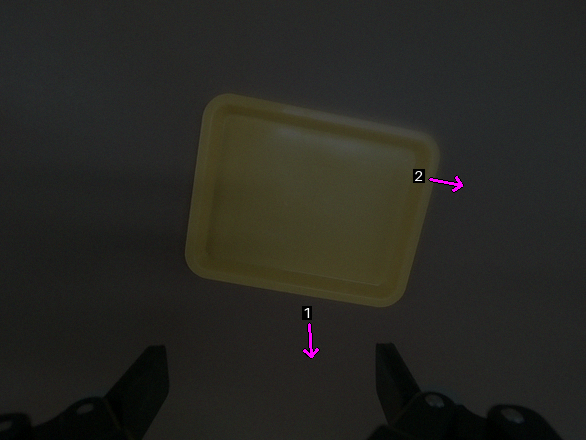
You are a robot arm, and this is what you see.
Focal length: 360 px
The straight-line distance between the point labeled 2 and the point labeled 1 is 0.36 metres.
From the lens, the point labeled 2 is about 0.53 metres away.
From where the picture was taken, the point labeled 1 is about 0.58 metres away.
